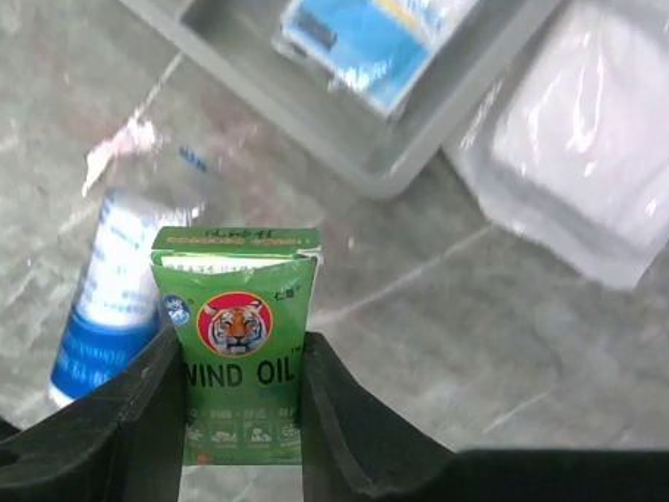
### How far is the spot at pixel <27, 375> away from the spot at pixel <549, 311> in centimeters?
21.3

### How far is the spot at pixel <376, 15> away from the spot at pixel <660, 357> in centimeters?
18.1

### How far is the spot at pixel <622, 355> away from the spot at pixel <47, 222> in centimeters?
23.6

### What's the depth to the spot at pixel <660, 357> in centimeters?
27.4

